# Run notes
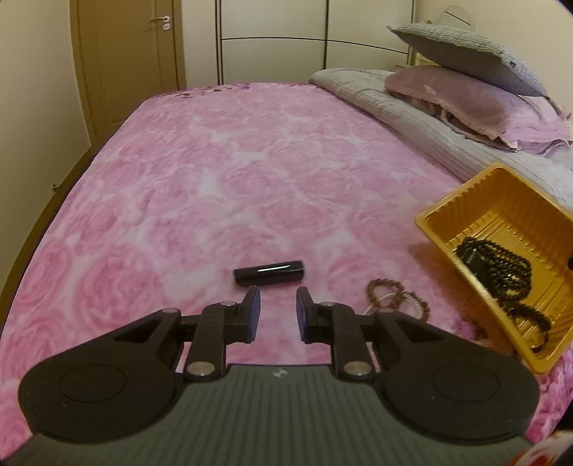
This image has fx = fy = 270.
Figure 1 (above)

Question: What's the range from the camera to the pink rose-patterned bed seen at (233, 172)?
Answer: 0.477 m

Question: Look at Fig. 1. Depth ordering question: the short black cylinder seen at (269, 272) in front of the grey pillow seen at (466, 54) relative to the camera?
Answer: Yes

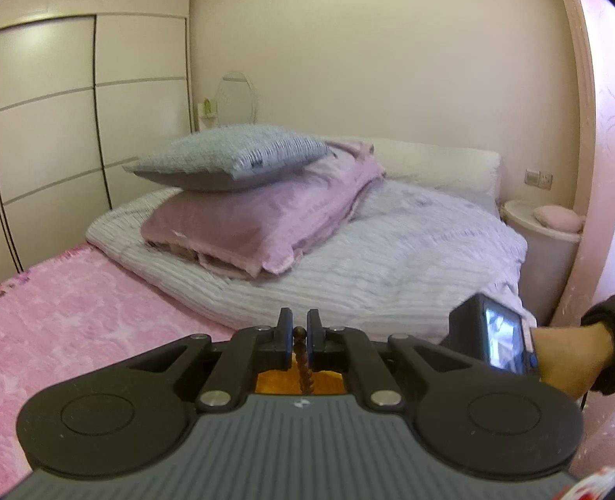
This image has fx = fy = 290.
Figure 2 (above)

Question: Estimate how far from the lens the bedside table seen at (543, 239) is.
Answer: 0.873 m

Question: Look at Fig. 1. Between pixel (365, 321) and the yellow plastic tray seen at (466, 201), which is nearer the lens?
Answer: Pixel (365, 321)

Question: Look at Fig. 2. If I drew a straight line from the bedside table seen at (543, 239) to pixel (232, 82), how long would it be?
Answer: 2.223 m

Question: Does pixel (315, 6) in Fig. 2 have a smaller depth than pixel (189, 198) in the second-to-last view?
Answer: No

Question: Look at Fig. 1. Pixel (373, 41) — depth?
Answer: 1.837 m

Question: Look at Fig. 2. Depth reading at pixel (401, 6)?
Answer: 1.150 m

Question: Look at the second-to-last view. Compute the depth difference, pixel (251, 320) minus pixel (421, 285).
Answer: -0.184 m

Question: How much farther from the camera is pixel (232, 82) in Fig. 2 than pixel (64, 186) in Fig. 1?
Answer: 0.496 m

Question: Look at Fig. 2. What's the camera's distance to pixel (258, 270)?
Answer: 0.522 m

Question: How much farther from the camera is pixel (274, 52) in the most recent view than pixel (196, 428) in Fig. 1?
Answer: 1.617 m

